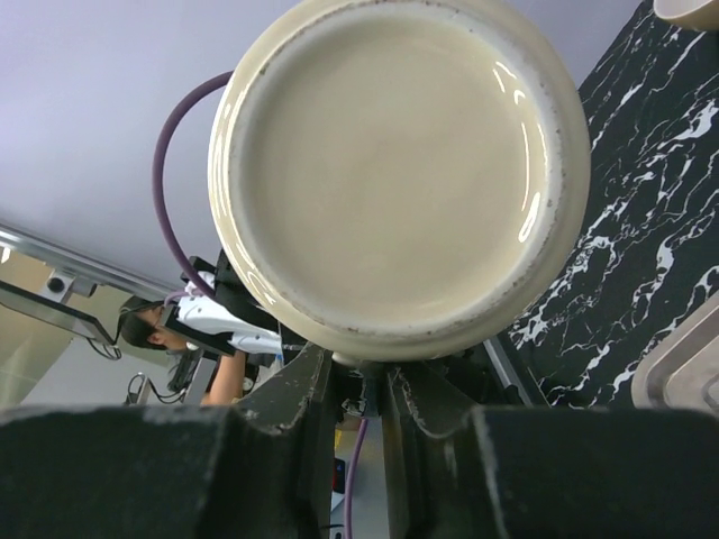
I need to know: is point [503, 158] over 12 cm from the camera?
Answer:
No
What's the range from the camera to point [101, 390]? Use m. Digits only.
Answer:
2.309
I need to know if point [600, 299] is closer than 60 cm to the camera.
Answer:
Yes
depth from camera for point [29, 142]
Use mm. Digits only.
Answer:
659
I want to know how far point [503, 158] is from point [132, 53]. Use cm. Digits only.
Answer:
68.7
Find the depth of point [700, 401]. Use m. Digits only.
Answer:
0.316
